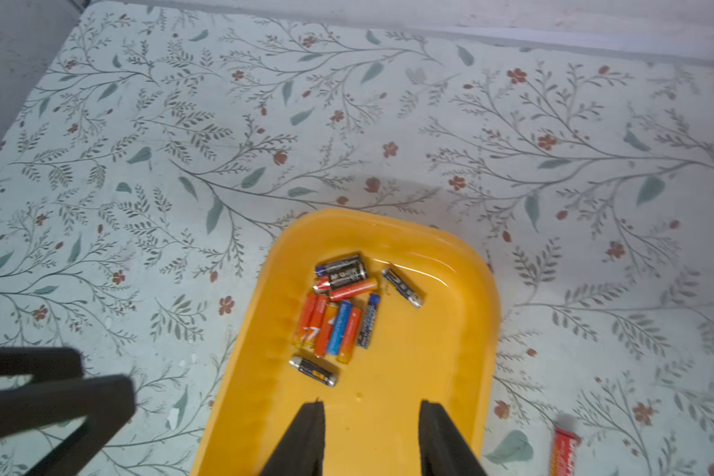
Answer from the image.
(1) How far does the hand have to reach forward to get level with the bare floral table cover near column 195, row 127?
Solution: 315 mm
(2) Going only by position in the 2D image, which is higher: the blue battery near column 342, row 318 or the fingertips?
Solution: The blue battery near column 342, row 318
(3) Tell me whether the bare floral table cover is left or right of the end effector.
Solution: Left
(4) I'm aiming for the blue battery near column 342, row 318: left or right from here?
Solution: Left
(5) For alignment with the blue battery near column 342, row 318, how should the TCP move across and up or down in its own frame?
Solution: Left by 25 mm / down by 76 mm
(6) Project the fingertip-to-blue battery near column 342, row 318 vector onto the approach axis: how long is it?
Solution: 144 mm
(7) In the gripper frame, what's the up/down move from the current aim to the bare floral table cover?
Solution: Up by 50 mm
